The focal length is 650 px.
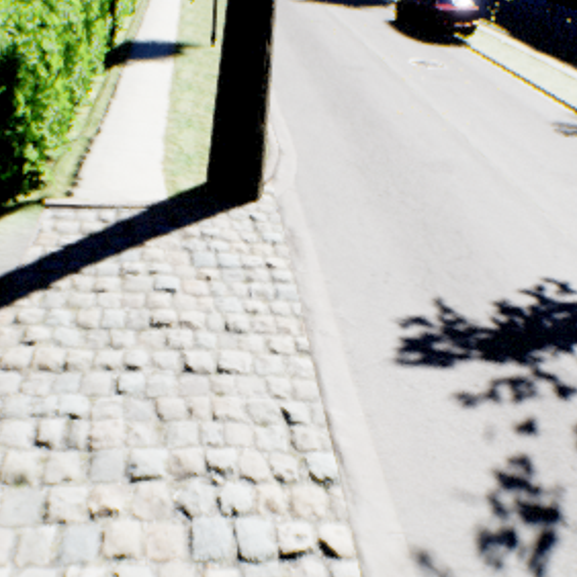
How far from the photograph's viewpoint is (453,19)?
25506 millimetres

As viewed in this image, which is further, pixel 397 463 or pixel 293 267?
pixel 293 267

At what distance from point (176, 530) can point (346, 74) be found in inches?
643

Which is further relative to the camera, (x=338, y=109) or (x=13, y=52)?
(x=338, y=109)

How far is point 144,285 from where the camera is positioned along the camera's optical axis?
748 centimetres

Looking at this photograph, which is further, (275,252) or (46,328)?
(275,252)

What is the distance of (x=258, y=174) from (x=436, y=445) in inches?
211

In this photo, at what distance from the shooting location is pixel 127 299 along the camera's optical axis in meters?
7.18

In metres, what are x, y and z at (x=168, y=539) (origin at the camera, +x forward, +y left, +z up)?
(4.55, 0.86, -1.79)

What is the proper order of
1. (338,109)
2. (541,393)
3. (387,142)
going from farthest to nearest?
(338,109) → (387,142) → (541,393)

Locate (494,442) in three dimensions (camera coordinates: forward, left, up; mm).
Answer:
(6059, -1877, -1427)

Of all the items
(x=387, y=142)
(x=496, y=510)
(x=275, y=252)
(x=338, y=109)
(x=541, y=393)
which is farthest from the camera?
(x=338, y=109)

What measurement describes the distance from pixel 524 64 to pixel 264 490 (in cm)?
2211

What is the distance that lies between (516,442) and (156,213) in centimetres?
558

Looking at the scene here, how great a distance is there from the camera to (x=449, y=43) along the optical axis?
1020 inches

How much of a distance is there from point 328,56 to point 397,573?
18.5 metres

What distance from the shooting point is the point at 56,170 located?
9986 millimetres

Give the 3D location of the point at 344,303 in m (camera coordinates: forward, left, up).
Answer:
(7.81, -0.65, -0.19)

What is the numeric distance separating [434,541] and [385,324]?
118 inches

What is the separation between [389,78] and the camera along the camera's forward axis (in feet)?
62.5

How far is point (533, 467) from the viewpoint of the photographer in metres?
5.85

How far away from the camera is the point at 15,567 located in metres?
4.22

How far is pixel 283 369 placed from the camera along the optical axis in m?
6.52
